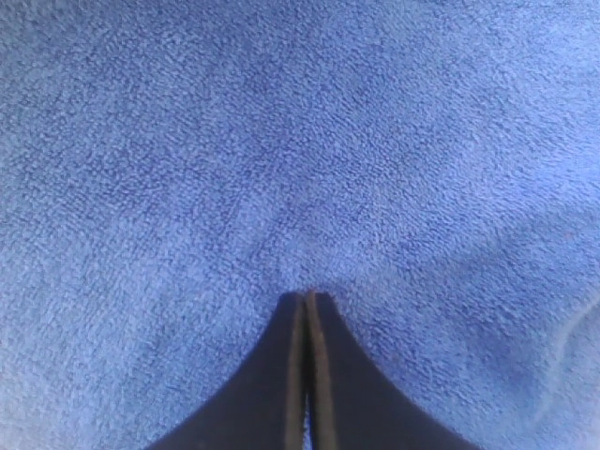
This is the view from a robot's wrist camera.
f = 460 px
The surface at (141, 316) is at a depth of 115 mm.
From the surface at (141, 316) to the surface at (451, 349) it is 80 mm.
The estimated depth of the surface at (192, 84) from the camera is 116 mm.
